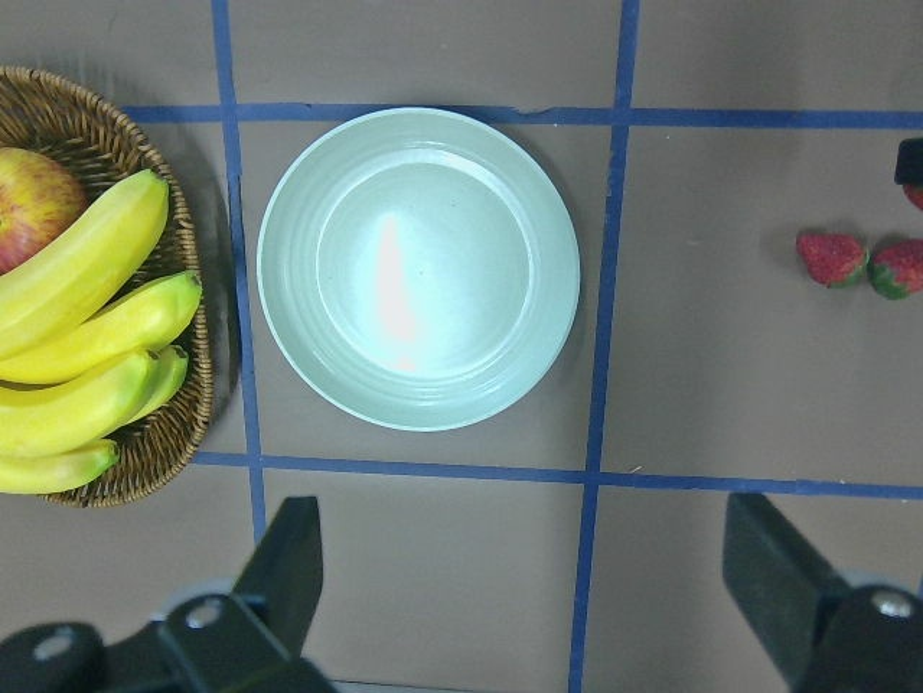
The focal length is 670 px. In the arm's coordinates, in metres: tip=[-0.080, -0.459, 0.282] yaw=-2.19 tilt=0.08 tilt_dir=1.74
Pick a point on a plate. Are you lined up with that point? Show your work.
Plate: pixel (418, 263)
Spot straight below the gripper: (526, 292)
Error right in the image ≈ -0.067 m
Error up in the image ≈ 0.018 m
Image right, in the arm's axes = (cos(yaw), sin(yaw)) = (cos(-2.19), sin(-2.19)) = (-0.580, -0.814)
Image up, in the arm's axes = (-sin(yaw), cos(yaw)) = (0.814, -0.580)
Move = error right × image right + error up × image up = -0.067 × (-0.580, -0.814) + 0.018 × (0.814, -0.580) = (0.054, 0.044) m
Target = tip + move = (-0.080, -0.459) + (0.054, 0.044) = (-0.026, -0.415) m
Distance to move = √(0.054² + 0.044²) = 0.070 m
Lined up (within 0.02 m)? 0.070 ≥ 0.02, so no
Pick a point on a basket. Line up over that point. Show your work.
Basket: pixel (52, 116)
Spot straight below the gripper: (526, 292)
Error right in the image ≈ -0.285 m
Error up in the image ≈ 0.112 m
Image right, in the arm's axes = (cos(yaw), sin(yaw)) = (cos(-2.19), sin(-2.19)) = (-0.580, -0.814)
Image up, in the arm's axes = (-sin(yaw), cos(yaw)) = (0.814, -0.580)
Move = error right × image right + error up × image up = -0.285 × (-0.580, -0.814) + 0.112 × (0.814, -0.580) = (0.256, 0.167) m
Target = tip + move = (-0.080, -0.459) + (0.256, 0.167) = (0.176, -0.292) m
Distance to move = √(0.256² + 0.167²) = 0.306 m
Already lined up (within 0.02 m)? 0.306 ≥ 0.02, so no
